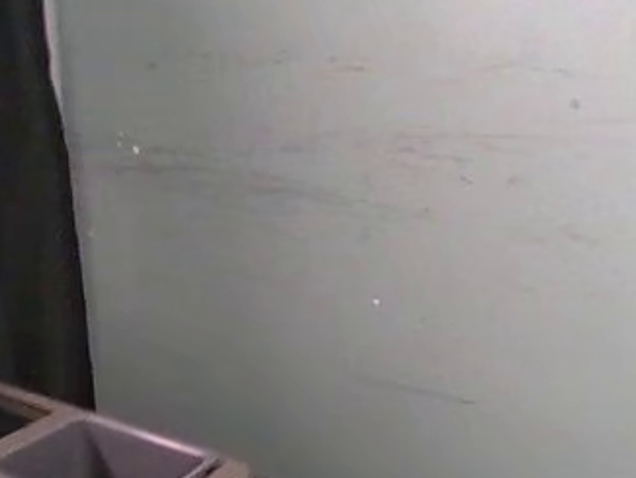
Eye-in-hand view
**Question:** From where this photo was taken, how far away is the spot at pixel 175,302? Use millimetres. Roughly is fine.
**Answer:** 948 mm

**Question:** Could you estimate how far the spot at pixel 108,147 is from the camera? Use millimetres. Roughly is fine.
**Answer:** 945 mm

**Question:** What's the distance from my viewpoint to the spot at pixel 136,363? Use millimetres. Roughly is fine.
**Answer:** 1010 mm

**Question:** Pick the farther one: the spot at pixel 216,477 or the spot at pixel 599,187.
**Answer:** the spot at pixel 599,187

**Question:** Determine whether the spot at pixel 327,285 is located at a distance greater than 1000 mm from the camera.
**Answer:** no

